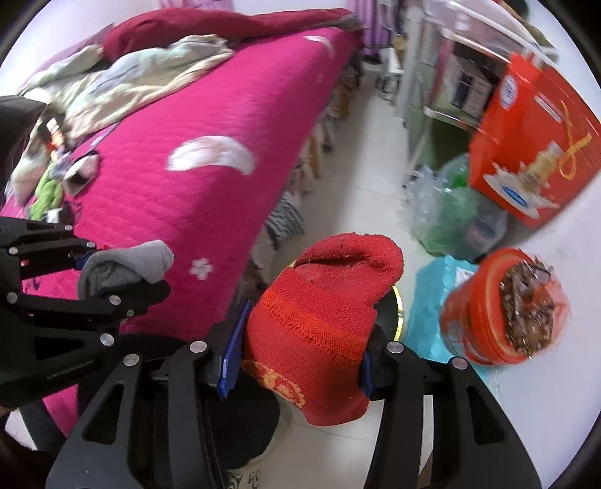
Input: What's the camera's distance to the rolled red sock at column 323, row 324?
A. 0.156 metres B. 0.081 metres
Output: B
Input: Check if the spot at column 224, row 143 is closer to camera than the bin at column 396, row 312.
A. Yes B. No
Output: A
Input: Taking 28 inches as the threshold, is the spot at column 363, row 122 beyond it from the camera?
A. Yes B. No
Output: A
